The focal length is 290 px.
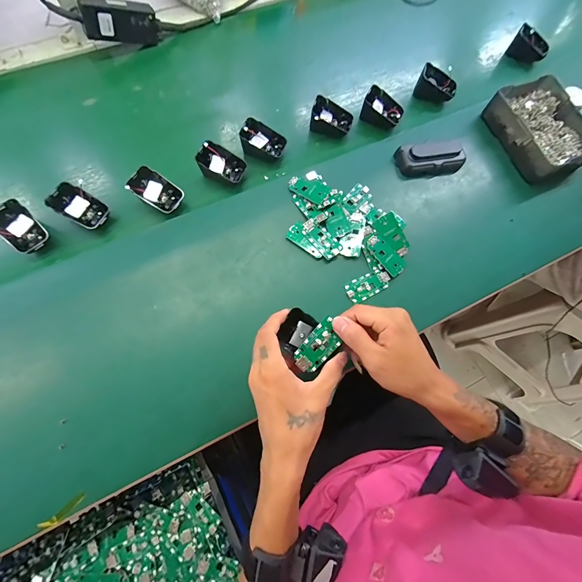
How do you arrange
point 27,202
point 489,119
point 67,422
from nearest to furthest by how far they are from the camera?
point 67,422 → point 27,202 → point 489,119

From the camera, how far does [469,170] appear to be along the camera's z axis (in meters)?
0.479

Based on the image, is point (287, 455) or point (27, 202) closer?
point (287, 455)

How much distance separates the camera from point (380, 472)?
0.426 metres

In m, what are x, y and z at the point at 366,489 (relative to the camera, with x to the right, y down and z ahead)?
(0.105, 0.277, 0.410)

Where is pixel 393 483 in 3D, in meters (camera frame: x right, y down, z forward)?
(0.143, 0.269, 0.409)

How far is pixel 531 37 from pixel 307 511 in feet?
3.002

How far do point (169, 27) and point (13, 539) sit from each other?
2.594ft

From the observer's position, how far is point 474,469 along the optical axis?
0.281 metres

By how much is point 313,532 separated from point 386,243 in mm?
354

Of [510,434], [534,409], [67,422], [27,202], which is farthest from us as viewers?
[534,409]

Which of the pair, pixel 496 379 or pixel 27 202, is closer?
pixel 27 202

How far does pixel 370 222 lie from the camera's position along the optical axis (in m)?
0.431

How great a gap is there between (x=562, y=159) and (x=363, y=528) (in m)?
0.615

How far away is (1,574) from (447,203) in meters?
0.834

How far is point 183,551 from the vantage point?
39.3 centimetres

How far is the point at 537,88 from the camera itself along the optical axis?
1.663 feet

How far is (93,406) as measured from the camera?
34.7 centimetres

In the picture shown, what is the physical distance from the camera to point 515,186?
480mm

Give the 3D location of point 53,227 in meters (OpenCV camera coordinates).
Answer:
(-0.352, -0.093, 0.434)

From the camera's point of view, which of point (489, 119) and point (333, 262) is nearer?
point (333, 262)

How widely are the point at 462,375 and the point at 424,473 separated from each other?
788 millimetres

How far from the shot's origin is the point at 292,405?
0.272 meters
